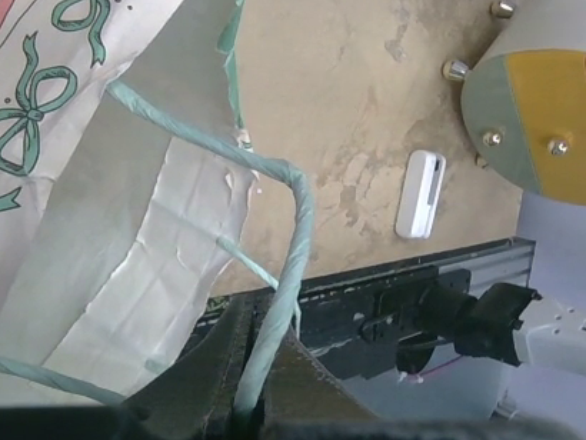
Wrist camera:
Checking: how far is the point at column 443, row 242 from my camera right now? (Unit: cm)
75.0

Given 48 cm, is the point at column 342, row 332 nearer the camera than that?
Nope.

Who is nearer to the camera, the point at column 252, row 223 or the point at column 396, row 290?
point at column 252, row 223

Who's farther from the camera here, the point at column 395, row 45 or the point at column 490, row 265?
point at column 490, row 265

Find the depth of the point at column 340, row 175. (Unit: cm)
58.7

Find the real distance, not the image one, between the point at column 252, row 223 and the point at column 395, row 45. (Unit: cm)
25.7

